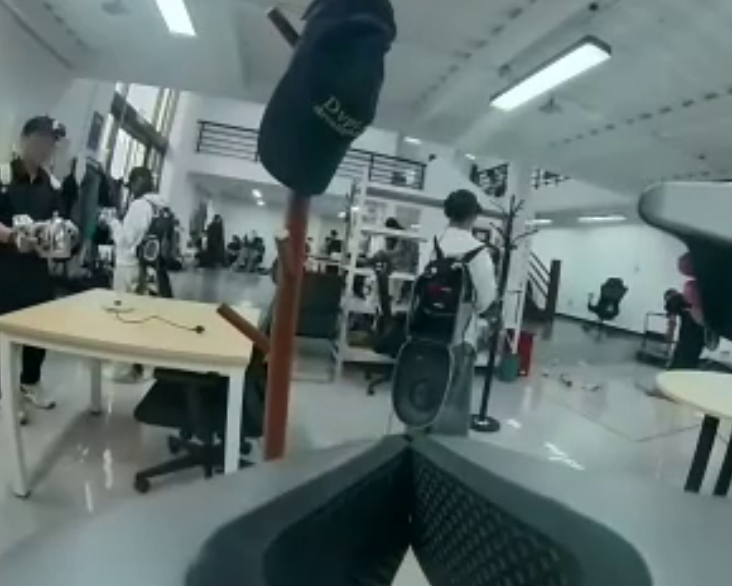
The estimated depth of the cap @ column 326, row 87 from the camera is 0.38 meters.
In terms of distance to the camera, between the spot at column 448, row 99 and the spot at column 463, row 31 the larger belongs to the spot at column 448, row 99.
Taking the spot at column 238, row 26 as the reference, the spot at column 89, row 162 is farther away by 1.10 meters.
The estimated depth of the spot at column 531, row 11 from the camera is 1.83 meters.
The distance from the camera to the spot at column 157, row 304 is 1.83 meters.
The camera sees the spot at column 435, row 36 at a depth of 2.41 meters.
